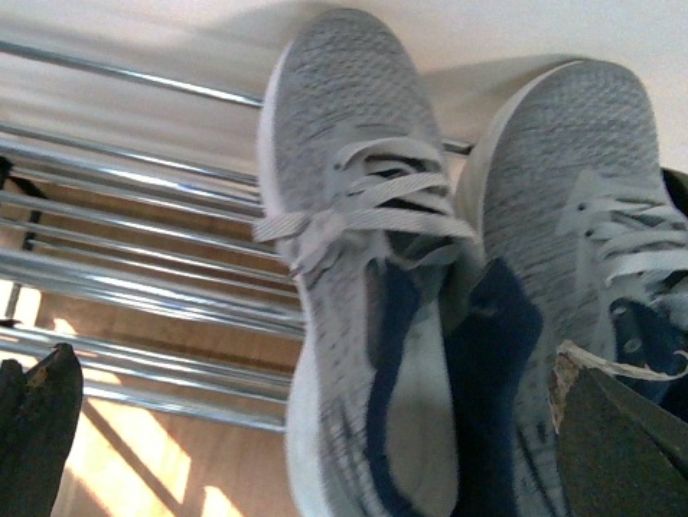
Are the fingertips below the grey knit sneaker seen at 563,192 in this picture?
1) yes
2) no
1)
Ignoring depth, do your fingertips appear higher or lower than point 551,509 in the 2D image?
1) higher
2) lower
1)
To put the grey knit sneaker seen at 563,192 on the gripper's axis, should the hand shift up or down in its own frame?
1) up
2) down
2)
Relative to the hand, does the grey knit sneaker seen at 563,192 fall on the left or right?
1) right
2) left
1)
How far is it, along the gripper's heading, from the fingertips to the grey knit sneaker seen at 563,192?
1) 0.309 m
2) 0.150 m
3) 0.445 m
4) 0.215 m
2)
